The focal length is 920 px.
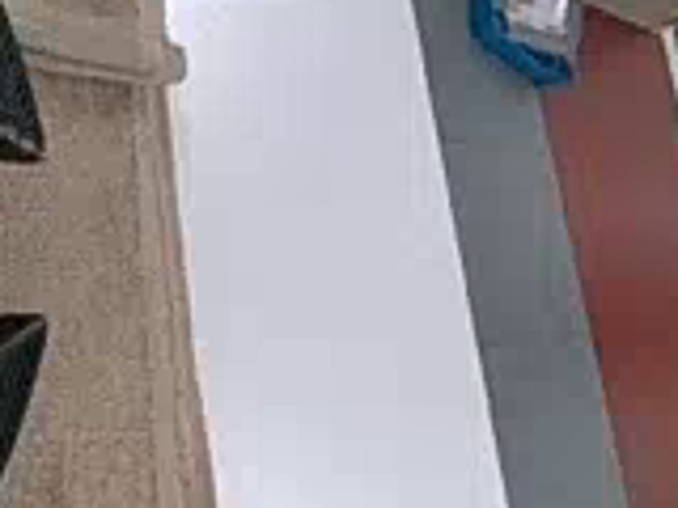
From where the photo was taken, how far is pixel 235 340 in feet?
1.087

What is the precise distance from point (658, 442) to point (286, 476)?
6.885ft

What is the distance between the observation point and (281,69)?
1.244 ft

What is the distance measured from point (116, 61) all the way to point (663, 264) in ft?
7.884

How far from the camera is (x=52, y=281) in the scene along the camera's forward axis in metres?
0.274

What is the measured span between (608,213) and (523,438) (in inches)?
29.97

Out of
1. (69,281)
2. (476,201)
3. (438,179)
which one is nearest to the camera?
(69,281)

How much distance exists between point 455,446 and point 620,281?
2.006 metres

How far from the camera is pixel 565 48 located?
81.29 inches

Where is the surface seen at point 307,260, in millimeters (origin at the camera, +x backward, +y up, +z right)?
(-364, -2, -12)

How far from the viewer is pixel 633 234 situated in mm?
2407

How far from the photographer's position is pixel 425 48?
1.904m

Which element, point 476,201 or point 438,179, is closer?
point 438,179

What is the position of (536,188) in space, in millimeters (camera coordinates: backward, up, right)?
(-2094, 151, 452)

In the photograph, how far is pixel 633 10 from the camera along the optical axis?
2.587m

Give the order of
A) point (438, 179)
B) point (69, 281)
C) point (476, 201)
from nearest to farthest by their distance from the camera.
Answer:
point (69, 281), point (438, 179), point (476, 201)

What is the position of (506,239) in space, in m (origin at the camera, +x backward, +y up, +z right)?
(-1.954, 0.033, 0.358)

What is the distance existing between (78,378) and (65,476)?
0.028 metres

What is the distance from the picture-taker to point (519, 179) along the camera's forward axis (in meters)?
2.052

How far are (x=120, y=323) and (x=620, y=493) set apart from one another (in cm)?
195.3

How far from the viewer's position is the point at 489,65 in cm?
207.6

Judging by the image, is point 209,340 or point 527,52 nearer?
point 209,340
